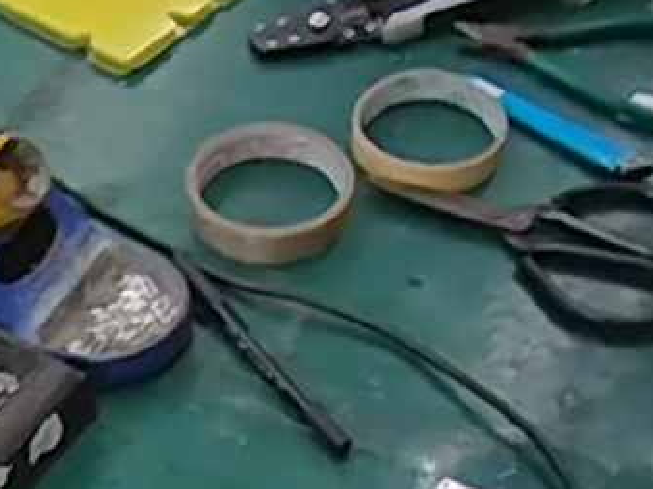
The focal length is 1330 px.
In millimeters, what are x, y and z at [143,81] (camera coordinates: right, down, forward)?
(-103, -92, 752)

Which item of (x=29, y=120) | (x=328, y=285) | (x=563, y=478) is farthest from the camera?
(x=29, y=120)

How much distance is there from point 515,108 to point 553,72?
43 millimetres

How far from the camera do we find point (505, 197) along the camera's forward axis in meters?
0.707

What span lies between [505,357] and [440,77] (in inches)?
7.18

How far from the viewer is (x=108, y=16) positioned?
75.9 cm

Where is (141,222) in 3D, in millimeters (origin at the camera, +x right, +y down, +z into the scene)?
(-93, -11, 664)

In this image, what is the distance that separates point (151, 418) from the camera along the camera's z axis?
1.917 feet

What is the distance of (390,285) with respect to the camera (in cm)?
64.4

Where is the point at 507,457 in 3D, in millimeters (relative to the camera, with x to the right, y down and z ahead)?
(79, 93, 577)

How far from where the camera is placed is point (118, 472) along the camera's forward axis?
0.563m

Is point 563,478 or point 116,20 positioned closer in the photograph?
point 563,478

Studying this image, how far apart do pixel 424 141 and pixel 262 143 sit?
3.63 inches

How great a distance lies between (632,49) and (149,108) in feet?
0.924

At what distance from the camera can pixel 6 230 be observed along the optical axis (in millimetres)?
590

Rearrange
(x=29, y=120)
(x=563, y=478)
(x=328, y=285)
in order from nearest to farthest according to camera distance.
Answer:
1. (x=563, y=478)
2. (x=328, y=285)
3. (x=29, y=120)

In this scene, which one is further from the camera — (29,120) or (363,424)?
(29,120)

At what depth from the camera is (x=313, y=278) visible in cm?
64.8

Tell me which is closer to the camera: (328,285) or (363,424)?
(363,424)

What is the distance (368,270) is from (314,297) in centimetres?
3.2

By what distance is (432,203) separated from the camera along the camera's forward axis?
0.667 meters

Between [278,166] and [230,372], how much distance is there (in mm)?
142

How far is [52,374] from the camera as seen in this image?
558 mm
